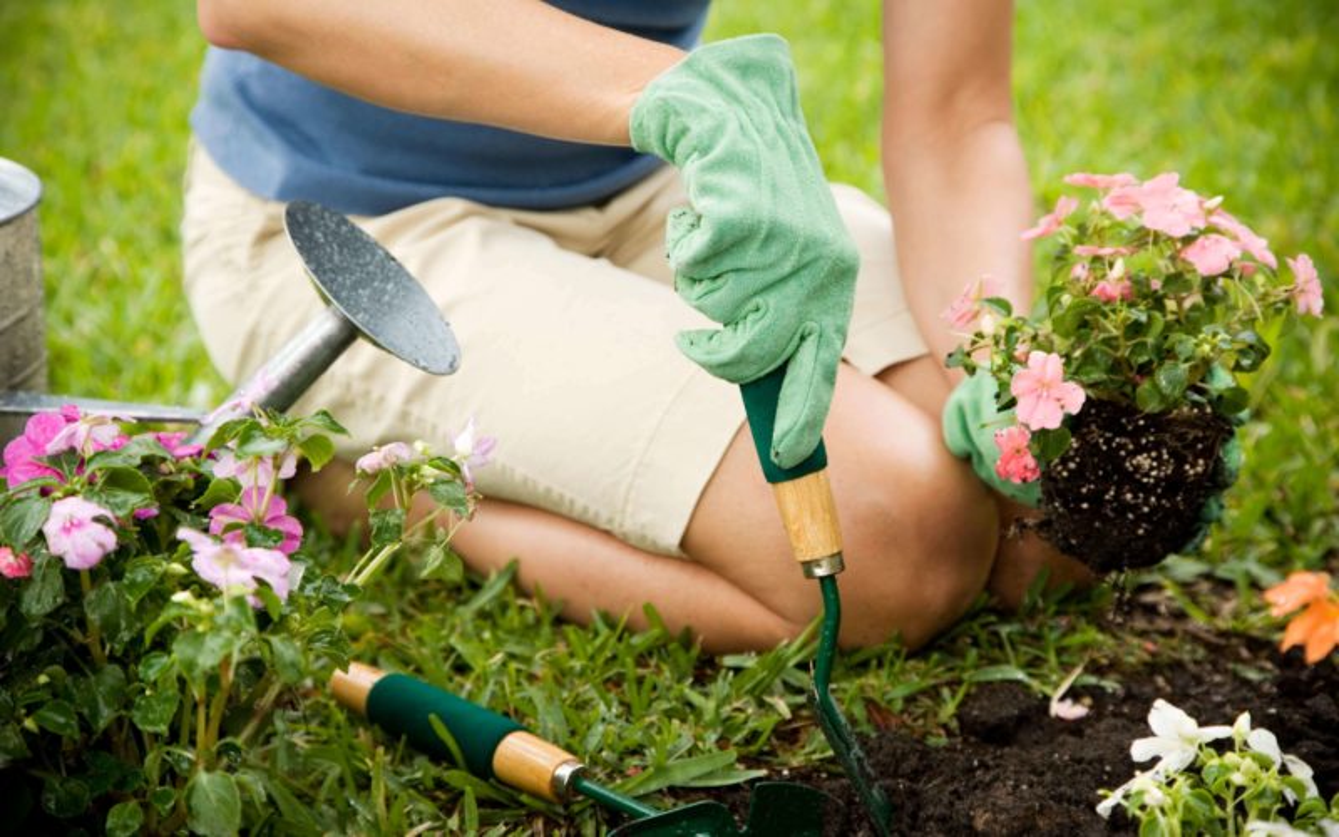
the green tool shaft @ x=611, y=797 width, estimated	0.8 centimetres.
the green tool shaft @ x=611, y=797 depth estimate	101.6 centimetres.
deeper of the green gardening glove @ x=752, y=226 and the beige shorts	The beige shorts.
